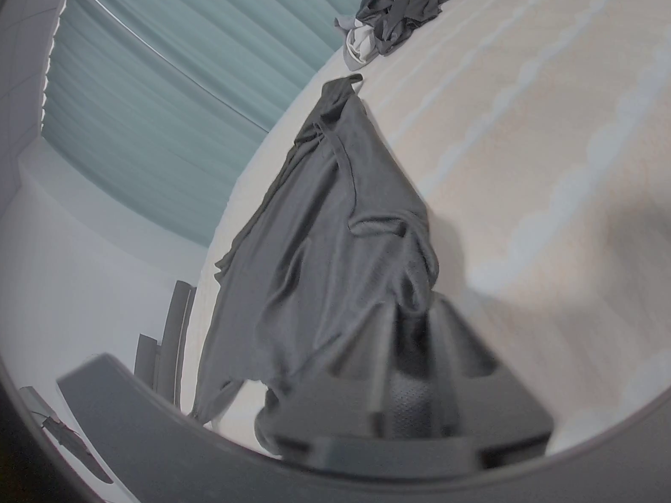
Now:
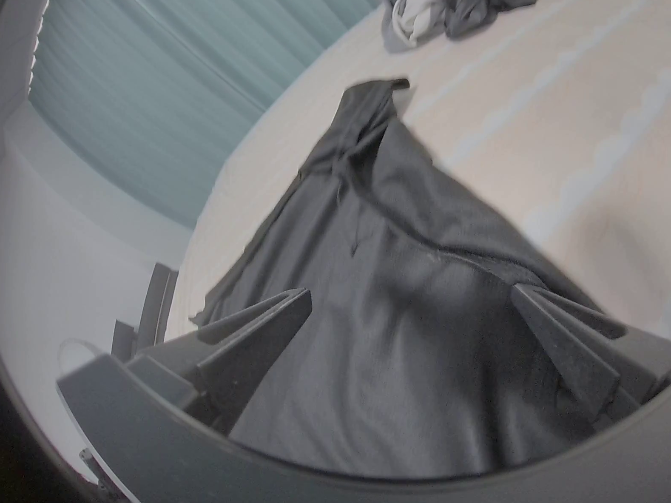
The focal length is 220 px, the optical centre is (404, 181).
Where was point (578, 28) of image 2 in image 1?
[450, 28]
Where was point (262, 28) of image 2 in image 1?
[260, 58]
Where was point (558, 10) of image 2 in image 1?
[447, 17]
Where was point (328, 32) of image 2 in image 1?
[318, 56]
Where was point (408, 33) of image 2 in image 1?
[358, 55]
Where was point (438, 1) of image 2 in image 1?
[372, 29]
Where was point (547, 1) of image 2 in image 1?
[447, 11]
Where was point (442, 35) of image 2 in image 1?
[381, 52]
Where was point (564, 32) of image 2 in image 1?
[441, 34]
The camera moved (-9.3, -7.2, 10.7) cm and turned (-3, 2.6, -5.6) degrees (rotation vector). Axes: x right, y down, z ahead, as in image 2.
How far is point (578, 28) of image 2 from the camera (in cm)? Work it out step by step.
Same point in image 1: (450, 28)
Lens distortion: too large to triangulate
Depth ≈ 14.8 cm
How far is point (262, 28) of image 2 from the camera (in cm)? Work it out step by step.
Same point in image 1: (260, 58)
Lens distortion: too large to triangulate
Depth ≈ 100.8 cm
